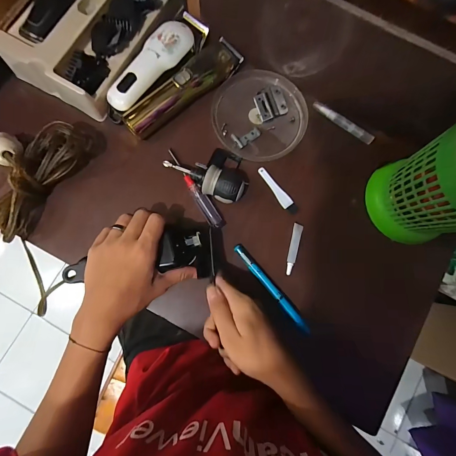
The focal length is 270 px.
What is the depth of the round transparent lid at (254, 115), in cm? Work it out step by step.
Opposite edges: (211, 115), (308, 115)
Physical size across the view ≈ 13.7 cm
Size in pixels = 308 - 211 = 97 px
Distance = focal length * physical size / size in pixels = 270 * 13.7 / 97 = 38.1 cm
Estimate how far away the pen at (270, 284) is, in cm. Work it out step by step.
Opposite edges: (235, 245), (309, 331)
Physical size across the view ≈ 14.4 cm
Size in pixels = sqrt((309 - 235)^2 + (331 - 245)^2) = 113 px
Distance = focal length * physical size / size in pixels = 270 * 14.4 / 113 = 34.4 cm
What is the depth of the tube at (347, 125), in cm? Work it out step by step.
Opposite edges: (313, 103), (372, 141)
Physical size across the view ≈ 10.0 cm
Size in pixels = sqrt((372 - 313)^2 + (141 - 103)^2) = 70 px
Distance = focal length * physical size / size in pixels = 270 * 10.0 / 70 = 38.6 cm
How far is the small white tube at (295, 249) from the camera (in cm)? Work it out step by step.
Opposite edges: (299, 224), (287, 275)
Physical size across the view ≈ 7.0 cm
Size in pixels = sqrt((299 - 287)^2 + (275 - 224)^2) = 52 px
Distance = focal length * physical size / size in pixels = 270 * 7.0 / 52 = 36.3 cm
